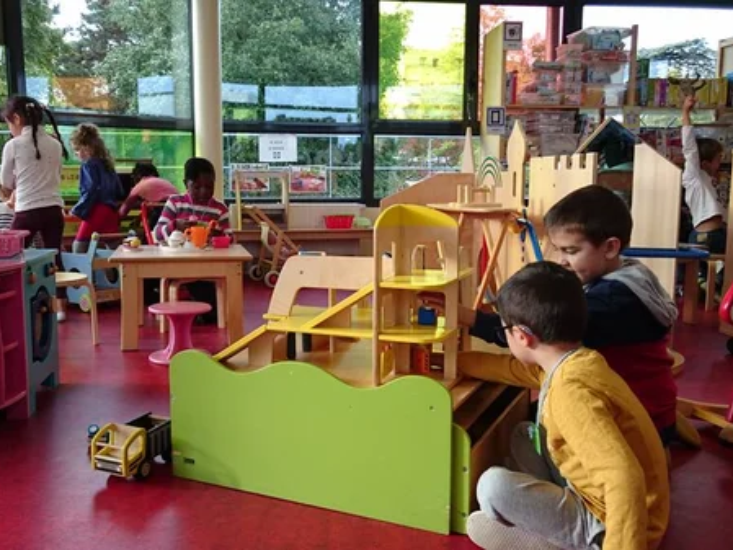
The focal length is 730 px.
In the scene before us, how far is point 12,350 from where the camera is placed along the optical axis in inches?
116

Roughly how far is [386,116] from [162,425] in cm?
540

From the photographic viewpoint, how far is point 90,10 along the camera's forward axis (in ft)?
19.9

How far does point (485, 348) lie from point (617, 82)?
169 inches

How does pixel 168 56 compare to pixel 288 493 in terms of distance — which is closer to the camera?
pixel 288 493

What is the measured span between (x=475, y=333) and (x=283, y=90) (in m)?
5.40

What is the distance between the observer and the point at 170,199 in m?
4.62

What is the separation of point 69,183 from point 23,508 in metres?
4.32

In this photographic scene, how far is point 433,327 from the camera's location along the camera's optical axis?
2301 millimetres

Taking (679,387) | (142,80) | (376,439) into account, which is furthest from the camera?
(142,80)

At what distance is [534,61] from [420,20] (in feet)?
4.02

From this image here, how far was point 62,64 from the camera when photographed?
593 centimetres

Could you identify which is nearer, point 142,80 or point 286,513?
point 286,513

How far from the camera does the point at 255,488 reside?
2277 millimetres

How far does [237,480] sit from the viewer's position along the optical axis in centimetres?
230

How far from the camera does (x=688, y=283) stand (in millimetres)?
5145

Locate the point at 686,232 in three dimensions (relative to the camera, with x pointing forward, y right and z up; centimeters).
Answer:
(598, 254, 34)

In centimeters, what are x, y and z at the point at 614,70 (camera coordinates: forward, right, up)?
(652, 216, 178)

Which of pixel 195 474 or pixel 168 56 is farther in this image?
pixel 168 56

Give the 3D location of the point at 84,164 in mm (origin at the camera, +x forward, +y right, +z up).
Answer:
(5317, -2077, 816)

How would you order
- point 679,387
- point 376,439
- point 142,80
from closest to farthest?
point 376,439 → point 679,387 → point 142,80

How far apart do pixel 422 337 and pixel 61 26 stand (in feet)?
16.7

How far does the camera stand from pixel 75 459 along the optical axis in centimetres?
254
